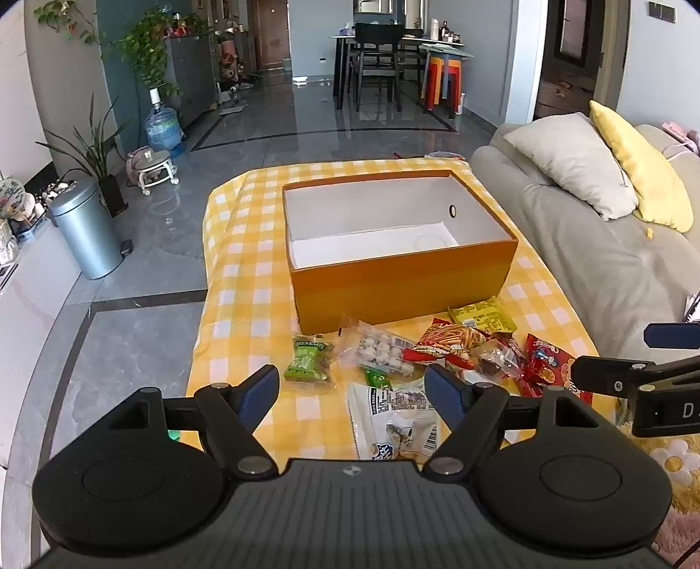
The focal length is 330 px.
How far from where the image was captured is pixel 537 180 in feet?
2.689

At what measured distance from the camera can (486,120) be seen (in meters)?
2.340

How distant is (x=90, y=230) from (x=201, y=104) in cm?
234.8

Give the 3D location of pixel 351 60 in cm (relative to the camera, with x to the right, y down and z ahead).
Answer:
(-0.2, -241.7, 277.5)

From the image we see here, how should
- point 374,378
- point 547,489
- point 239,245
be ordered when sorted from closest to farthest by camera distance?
point 547,489, point 374,378, point 239,245

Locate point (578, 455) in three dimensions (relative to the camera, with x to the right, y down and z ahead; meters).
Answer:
(0.050, 0.036, 0.053)

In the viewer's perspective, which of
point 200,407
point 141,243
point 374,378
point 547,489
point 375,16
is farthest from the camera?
point 375,16

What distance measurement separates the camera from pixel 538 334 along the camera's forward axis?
0.418 metres

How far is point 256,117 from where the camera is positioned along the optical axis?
8.723 ft

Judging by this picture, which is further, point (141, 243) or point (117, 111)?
point (117, 111)

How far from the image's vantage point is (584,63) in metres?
3.023

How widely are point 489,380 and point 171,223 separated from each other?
60.15 inches

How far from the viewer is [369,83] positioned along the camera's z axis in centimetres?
343.4

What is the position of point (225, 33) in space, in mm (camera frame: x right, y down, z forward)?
(-1960, -4036, 3613)

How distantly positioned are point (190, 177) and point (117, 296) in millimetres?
1041

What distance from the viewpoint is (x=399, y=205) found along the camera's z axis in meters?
0.560

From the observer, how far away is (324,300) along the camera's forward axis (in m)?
0.385

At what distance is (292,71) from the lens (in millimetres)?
3958

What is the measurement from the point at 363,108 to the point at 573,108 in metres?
2.324

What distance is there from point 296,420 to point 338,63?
345.0 cm

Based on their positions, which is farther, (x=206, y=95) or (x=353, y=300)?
(x=206, y=95)

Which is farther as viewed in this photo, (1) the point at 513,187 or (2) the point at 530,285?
(1) the point at 513,187

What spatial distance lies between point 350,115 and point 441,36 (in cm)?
141.8
